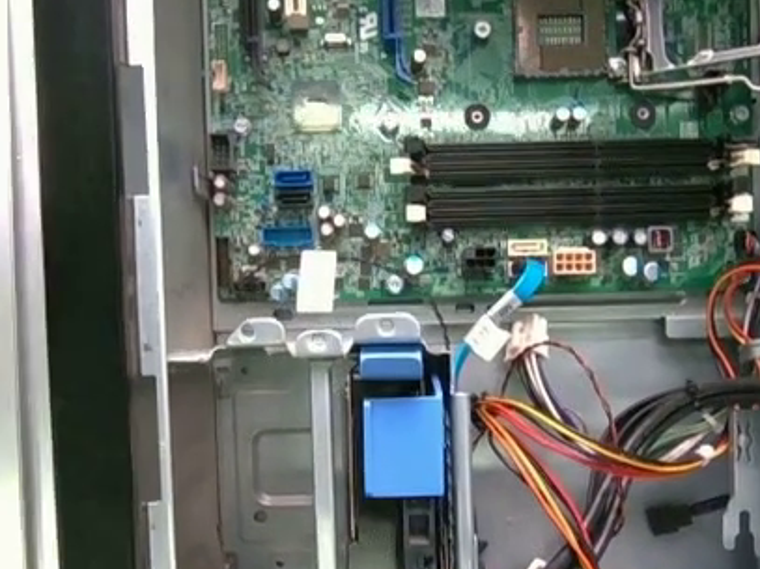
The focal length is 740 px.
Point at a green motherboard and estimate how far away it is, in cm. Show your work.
Pixel: (415, 79)
Opposite edges: (211, 104), (750, 97)
Span in pixels = √((750 − 211)² + (104 − 97)²) = 539 px
True span ≈ 24.5 cm
Depth = focal length × true span ÷ span in pixels = 740 × 24.5 ÷ 539 = 33.6 cm
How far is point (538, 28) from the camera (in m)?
0.331
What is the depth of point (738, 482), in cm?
29.7
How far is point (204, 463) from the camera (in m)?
0.326
